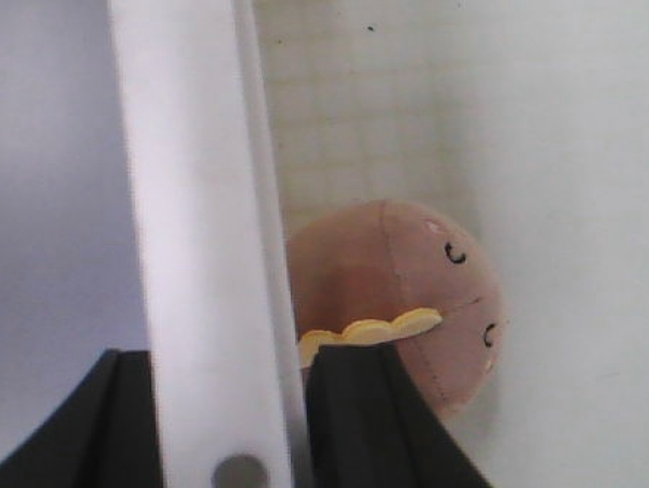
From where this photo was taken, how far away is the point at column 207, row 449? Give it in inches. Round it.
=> About 3 inches from the camera.
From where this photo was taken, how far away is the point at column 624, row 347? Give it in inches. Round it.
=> About 14 inches from the camera.
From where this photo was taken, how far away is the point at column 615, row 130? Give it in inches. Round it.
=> About 14 inches from the camera.
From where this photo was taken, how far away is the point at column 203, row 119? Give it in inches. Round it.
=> About 3 inches from the camera.
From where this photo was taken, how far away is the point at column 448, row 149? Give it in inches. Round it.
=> About 13 inches from the camera.
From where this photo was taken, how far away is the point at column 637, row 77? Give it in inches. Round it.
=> About 14 inches from the camera.
